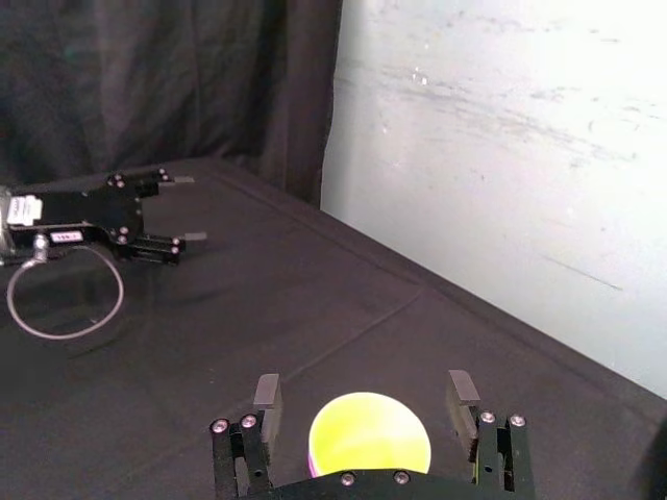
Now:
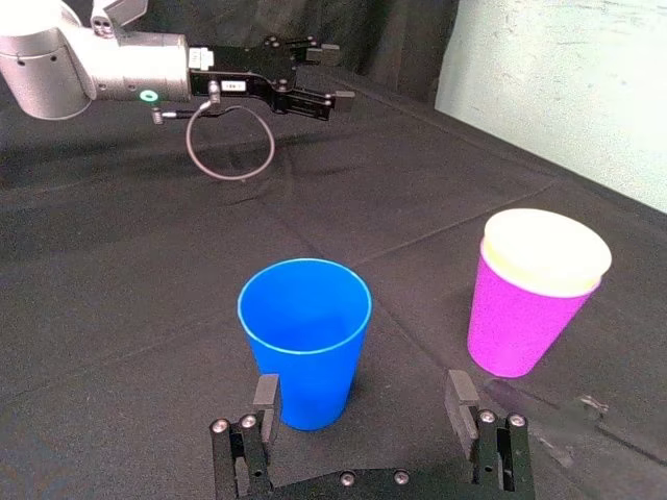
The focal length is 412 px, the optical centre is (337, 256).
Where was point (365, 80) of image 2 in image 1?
[248, 176]
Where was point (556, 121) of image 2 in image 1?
[432, 206]
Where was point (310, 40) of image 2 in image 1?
[162, 173]
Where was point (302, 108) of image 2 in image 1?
[149, 255]
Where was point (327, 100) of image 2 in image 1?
[175, 246]
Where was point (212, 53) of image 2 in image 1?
[39, 202]
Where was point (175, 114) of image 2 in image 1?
[3, 261]
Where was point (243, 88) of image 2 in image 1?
[79, 237]
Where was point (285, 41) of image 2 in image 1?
[132, 178]
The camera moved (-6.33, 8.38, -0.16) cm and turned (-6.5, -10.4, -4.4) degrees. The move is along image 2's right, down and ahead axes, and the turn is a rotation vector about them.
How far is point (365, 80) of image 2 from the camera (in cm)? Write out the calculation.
Match in image 1: (248, 176)
Lens distortion: small
With the camera's turn undone = (248, 176) rotated by (6.5, 10.4, 4.4) degrees = (331, 125)
Shift in y = 125 - 80 = 45 px
Pixels from centre = 125 - 256 = -131 px
Depth = (focal length * move down - pixels from centre * move ahead) / shift = (412 * 8.38 - (-131) * (-0.16)) / 45 = (3452.56 - 20.96) / 45 = 3431.6 / 45 = 76.3 cm
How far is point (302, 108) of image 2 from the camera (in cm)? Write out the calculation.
Match in image 1: (149, 255)
Lens distortion: small
With the camera's turn undone = (149, 255) rotated by (6.5, 10.4, 4.4) degrees = (234, 199)
Shift in y = 199 - 108 = 91 px
Pixels from centre = 199 - 256 = -57 px
Depth = (focal length * move down - pixels from centre * move ahead) / shift = (412 * 8.38 - (-57) * (-0.16)) / 91 = (3452.56 - 9.12) / 91 = 3443.44 / 91 = 37.8 cm
